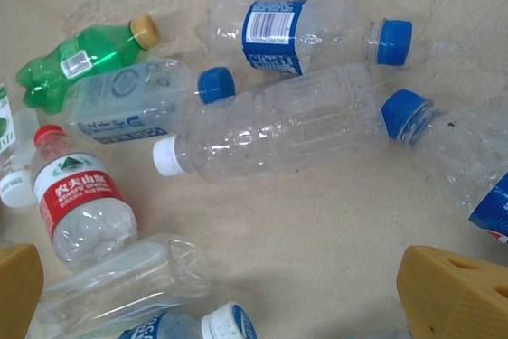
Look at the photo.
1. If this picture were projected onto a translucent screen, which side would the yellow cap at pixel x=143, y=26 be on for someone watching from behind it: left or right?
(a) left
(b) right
b
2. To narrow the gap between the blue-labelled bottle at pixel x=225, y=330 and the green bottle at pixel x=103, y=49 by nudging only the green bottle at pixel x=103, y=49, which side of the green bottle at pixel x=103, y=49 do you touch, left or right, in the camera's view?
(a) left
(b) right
a
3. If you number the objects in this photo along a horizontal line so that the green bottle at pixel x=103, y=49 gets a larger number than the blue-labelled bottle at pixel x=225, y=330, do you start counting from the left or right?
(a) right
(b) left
a
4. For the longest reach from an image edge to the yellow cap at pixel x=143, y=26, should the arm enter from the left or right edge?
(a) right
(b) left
a
